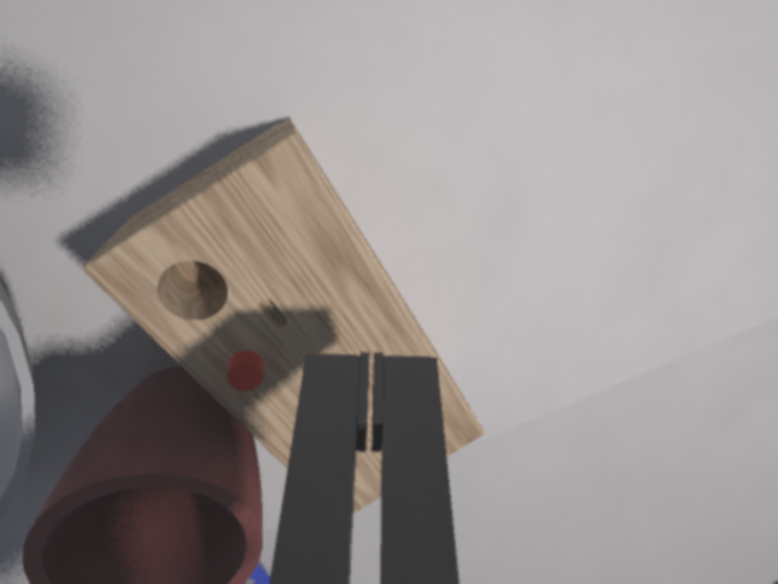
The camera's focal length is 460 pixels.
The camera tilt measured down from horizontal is 62°.
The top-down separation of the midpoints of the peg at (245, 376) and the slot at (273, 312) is 0.8 inches.
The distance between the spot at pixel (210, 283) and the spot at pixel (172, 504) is 3.8 inches.
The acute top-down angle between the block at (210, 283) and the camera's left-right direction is 61°.
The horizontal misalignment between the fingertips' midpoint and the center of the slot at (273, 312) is 0.9 inches.
